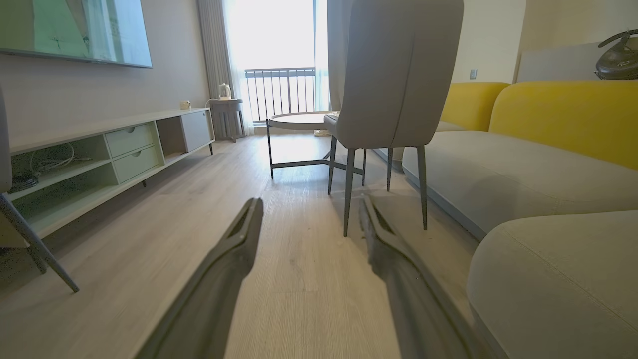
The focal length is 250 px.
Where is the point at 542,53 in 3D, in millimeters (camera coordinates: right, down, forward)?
(1664, -874, 1735)

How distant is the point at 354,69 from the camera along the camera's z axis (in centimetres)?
89.0

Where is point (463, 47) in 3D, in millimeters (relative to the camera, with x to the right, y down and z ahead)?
(1569, -1331, 2576)

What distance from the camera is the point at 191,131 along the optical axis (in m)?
2.288

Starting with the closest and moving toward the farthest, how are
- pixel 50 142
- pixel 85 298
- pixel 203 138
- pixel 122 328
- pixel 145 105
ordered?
1. pixel 122 328
2. pixel 85 298
3. pixel 50 142
4. pixel 145 105
5. pixel 203 138

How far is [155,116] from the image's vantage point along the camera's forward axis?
1798 mm

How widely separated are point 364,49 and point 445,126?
55.73 inches

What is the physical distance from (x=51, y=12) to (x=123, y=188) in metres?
1.110

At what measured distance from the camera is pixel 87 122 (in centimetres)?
159.8

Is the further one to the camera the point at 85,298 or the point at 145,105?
the point at 145,105

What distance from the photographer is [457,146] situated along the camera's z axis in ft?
4.120

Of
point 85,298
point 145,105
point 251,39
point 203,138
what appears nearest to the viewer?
point 85,298

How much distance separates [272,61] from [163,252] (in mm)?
3354

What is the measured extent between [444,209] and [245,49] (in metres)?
3.567

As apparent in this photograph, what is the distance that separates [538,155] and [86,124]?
8.402 feet

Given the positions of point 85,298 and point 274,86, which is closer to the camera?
point 85,298

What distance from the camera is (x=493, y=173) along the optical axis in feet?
3.066

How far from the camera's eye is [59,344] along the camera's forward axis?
26.77 inches

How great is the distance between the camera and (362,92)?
92.2 cm

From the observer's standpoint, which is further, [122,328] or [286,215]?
[286,215]

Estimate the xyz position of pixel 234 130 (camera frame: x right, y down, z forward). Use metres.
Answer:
(-1.242, -0.601, 3.649)

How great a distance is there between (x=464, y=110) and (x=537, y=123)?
679mm

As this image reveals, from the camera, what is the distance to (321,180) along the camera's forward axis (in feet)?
6.214
